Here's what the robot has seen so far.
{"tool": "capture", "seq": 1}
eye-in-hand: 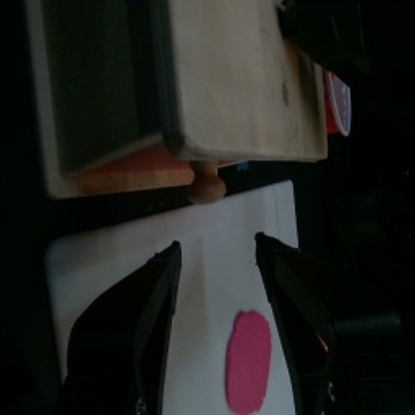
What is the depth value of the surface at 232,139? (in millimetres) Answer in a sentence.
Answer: Its depth is about 84 millimeters.
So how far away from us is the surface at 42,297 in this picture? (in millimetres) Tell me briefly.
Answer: Roughly 133 millimeters.
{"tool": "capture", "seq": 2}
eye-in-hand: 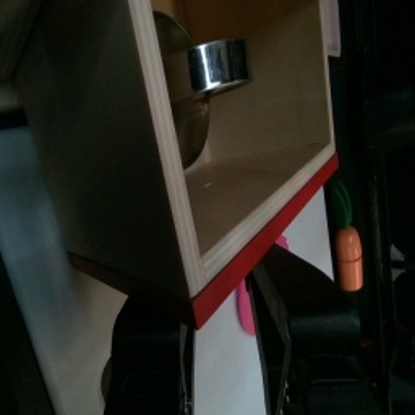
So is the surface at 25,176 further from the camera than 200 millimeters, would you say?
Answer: No
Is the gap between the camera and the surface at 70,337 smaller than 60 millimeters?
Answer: No
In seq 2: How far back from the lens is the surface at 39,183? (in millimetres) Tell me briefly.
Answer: Roughly 116 millimeters.
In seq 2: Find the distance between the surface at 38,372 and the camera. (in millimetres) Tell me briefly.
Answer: Somewhere near 121 millimeters.
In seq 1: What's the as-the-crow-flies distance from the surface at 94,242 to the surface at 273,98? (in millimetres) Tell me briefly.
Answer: About 116 millimeters, straight-line.
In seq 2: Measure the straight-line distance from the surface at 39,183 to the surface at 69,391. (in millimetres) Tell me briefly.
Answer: Somewhere around 79 millimeters.
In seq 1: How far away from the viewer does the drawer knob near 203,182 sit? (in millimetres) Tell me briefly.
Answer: About 150 millimeters.
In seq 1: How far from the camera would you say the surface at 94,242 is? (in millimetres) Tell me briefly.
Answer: About 151 millimeters.
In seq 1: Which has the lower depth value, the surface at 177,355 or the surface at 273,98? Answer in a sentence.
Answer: That's the surface at 273,98.
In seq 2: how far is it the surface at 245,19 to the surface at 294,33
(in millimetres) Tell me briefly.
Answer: approx 28 millimeters
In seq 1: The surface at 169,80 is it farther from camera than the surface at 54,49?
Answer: No
